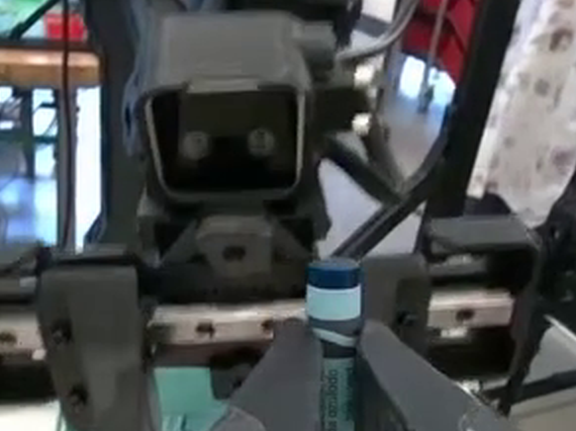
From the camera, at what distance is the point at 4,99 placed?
2714mm

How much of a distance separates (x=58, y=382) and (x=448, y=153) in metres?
0.580

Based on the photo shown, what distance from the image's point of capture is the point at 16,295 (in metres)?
0.208

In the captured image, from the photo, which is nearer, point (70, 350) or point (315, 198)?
point (70, 350)

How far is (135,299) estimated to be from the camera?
0.188m

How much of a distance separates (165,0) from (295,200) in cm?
26.2

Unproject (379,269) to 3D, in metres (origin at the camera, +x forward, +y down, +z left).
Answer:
(0.195, 0.017, -0.028)

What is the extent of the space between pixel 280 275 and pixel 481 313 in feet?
0.227

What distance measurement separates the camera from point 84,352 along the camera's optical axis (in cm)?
18.8

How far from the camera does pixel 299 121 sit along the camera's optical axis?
202 mm

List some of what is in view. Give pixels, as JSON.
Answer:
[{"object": "blue crayon", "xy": [331, 402]}]

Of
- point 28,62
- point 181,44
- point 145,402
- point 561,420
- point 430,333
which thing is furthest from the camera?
point 561,420

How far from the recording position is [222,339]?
0.702 feet

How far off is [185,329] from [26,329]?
0.051 m

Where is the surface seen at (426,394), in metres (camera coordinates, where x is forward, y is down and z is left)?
(0.077, 0.022, -0.017)

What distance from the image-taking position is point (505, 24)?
655 mm

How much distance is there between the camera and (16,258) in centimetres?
20.1

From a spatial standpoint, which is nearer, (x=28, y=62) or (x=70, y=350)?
(x=70, y=350)
